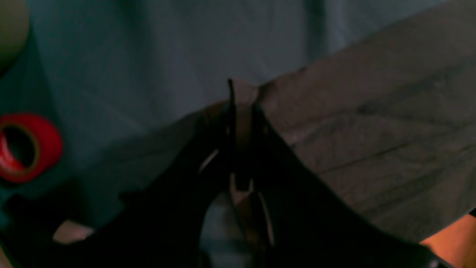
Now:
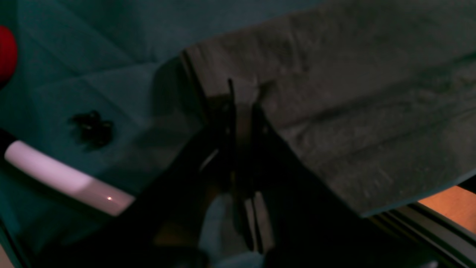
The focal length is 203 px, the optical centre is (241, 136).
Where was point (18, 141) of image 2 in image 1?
[67, 220]
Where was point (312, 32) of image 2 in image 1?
[321, 121]
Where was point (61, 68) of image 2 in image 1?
[107, 156]
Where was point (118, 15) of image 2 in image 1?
[159, 112]
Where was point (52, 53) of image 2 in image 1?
[100, 143]
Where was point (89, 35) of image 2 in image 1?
[133, 128]
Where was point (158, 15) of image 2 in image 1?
[193, 110]
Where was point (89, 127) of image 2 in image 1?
[129, 203]
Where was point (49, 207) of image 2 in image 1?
out of view
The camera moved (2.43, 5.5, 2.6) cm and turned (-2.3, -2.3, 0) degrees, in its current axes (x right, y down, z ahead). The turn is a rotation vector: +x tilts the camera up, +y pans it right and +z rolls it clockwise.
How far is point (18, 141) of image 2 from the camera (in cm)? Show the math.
In image 1: (67, 220)
Lens distortion: too large to triangulate
Depth by eye: about 13.5 cm
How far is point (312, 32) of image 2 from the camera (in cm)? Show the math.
In image 1: (321, 121)
Lens distortion: small
Without the rotation = (321, 121) rotated by (2.3, 2.3, 0) degrees = (331, 112)
Parallax in y = 112 - 32 = 80 px
Pixels from centre = 112 - 136 = -24 px
Depth = (focal length * move down - pixels from centre * move ahead) / parallax = (203 * 5.5 - (-24) * 2.6) / 80 = (1116.5 - (-62.4)) / 80 = 1178.9 / 80 = 14.7 cm
